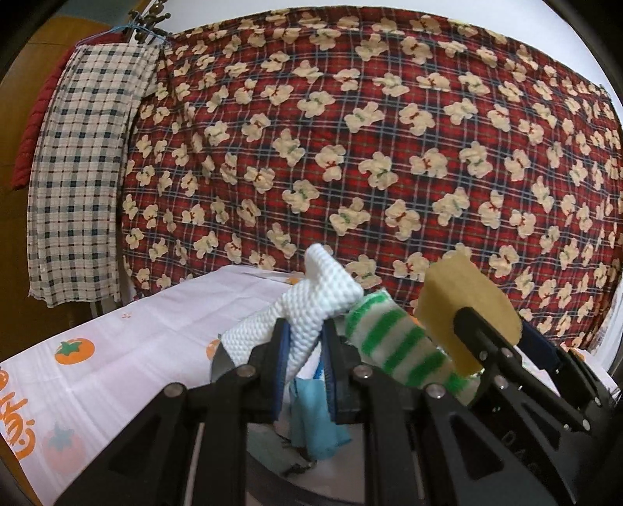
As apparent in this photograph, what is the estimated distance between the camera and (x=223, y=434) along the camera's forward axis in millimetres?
47

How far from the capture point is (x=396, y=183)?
16.19 inches

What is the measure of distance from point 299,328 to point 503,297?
145 millimetres

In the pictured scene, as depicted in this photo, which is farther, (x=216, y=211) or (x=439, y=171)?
(x=216, y=211)

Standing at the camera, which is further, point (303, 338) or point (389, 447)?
point (303, 338)

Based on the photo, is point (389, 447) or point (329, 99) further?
point (329, 99)

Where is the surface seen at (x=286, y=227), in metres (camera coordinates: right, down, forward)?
(-0.039, -0.085, 0.513)

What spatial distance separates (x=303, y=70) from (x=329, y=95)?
11.0 centimetres

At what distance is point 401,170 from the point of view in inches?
15.78

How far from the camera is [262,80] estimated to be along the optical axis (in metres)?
0.444

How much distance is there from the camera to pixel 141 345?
23.8cm

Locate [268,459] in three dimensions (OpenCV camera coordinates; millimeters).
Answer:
(-26, 138, 127)

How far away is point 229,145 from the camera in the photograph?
19.50 inches

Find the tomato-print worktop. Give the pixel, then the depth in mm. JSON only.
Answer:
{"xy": [129, 350], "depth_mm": 221}

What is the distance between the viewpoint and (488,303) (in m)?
0.118

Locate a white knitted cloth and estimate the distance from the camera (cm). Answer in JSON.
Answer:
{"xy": [312, 296], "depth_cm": 11.9}

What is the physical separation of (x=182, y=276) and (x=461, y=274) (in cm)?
71.8

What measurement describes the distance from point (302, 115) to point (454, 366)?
0.503 meters

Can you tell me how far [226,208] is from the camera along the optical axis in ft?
1.887
